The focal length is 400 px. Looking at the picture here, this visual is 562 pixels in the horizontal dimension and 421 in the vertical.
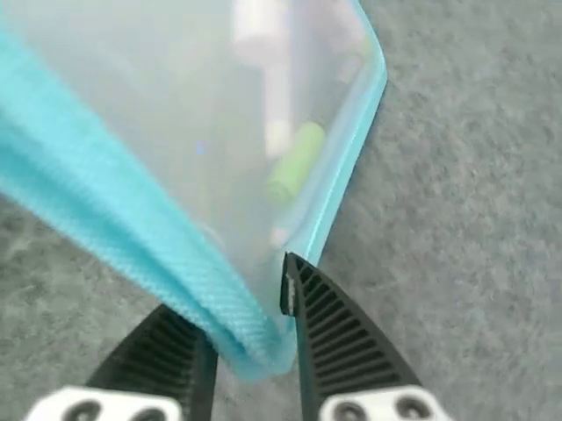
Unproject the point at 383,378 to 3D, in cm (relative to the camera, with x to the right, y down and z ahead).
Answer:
(2.2, 3.5, 8.2)

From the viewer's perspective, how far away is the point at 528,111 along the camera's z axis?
27.3 centimetres

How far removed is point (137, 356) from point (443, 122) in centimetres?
22.9

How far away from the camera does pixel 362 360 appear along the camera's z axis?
3.39 inches

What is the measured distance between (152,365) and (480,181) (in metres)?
0.238

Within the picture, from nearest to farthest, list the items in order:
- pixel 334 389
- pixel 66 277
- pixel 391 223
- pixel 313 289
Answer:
pixel 334 389
pixel 313 289
pixel 66 277
pixel 391 223

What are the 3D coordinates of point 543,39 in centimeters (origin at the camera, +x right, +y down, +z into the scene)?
(18.9, -11.8, 28.2)

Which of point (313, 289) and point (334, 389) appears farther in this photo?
point (313, 289)

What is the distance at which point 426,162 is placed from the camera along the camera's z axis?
245 mm

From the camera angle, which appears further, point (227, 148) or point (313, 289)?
point (227, 148)

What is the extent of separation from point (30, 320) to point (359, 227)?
169mm

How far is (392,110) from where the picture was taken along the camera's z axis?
0.241 m

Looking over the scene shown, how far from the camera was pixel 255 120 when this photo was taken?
0.681 feet

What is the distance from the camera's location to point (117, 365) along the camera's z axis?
0.083 metres

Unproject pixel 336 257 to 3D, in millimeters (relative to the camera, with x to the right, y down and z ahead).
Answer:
(34, 29, 224)

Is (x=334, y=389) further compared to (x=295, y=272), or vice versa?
(x=295, y=272)

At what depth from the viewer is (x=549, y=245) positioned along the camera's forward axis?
0.892ft

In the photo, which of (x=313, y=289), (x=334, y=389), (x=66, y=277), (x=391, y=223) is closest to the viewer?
(x=334, y=389)

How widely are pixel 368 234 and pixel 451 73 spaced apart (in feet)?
0.391

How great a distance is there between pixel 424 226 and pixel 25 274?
212 mm

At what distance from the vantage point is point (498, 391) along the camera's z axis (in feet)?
0.826

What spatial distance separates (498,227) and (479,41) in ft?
0.402

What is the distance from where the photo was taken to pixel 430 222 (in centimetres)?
24.4
